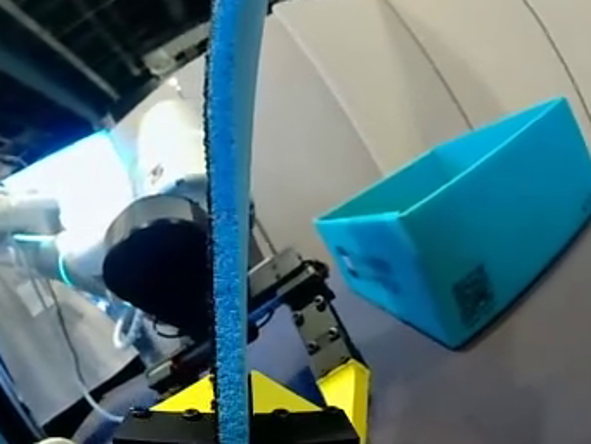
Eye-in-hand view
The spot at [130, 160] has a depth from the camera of 190 cm.
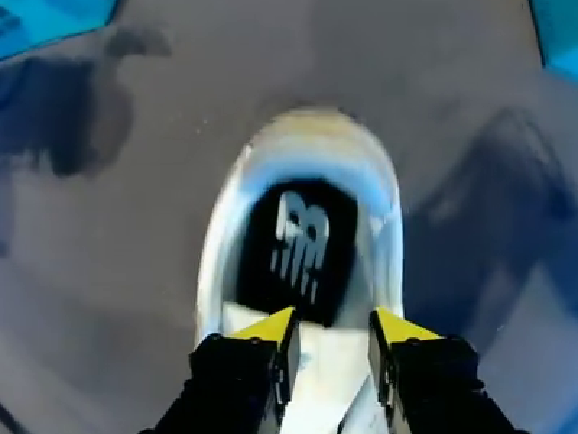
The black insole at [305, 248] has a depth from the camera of 16 cm.
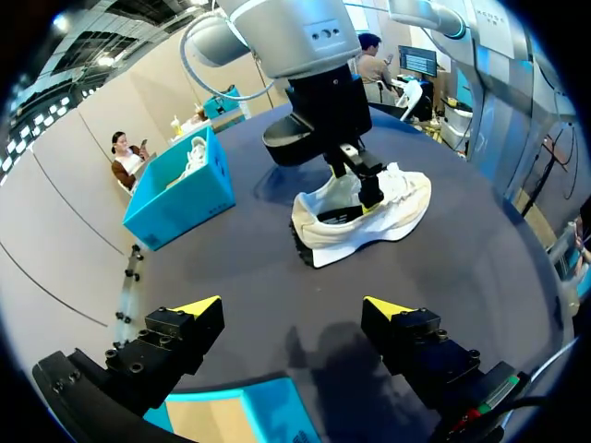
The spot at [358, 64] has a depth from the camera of 132 cm.
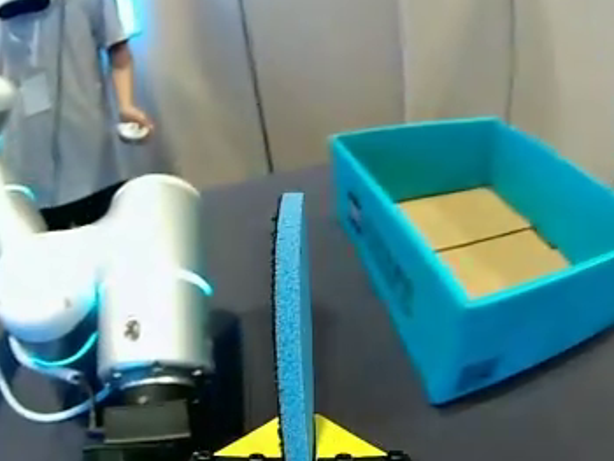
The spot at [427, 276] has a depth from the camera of 29 cm.
